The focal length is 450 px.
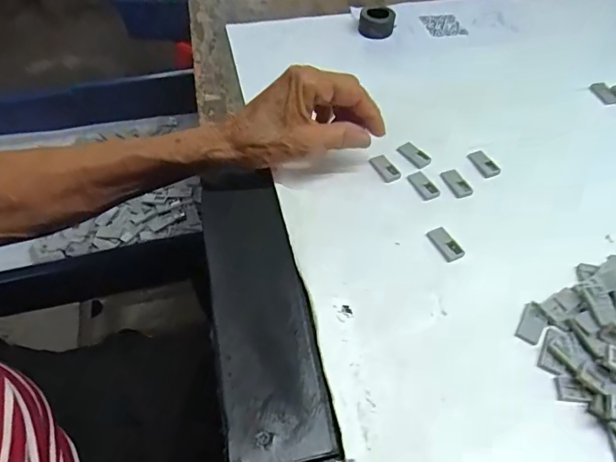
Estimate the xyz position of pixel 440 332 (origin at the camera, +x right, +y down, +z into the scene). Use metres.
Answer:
(0.085, 0.065, 0.286)

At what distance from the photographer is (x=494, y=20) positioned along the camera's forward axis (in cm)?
49.5

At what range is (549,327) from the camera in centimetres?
28.3

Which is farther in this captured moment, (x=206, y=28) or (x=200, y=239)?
(x=206, y=28)

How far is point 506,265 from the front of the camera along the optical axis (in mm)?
315

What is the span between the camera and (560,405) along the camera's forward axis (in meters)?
0.259

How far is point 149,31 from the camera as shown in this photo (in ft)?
2.937

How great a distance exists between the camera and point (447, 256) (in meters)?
0.318

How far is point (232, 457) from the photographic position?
23.0 centimetres

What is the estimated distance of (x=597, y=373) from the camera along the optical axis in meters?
0.259

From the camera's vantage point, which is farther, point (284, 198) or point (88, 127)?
point (88, 127)

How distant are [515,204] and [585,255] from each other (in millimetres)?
59

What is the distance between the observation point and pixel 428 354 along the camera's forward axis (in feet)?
0.905

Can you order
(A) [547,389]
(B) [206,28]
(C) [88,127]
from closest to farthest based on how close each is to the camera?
(A) [547,389] → (B) [206,28] → (C) [88,127]

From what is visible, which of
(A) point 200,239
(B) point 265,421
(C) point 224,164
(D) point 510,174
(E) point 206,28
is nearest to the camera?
(B) point 265,421

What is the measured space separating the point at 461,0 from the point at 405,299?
418 mm

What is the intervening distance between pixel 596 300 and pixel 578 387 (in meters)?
0.059

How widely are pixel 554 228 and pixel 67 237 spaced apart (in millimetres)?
489

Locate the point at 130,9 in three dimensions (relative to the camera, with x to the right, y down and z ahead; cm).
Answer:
(-37.1, -46.3, 93.7)

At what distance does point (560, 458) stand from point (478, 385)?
53 mm

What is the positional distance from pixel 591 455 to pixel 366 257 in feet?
0.552

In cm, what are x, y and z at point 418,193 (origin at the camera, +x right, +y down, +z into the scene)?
(8.7, -3.0, 35.4)

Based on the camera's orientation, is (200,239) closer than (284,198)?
No
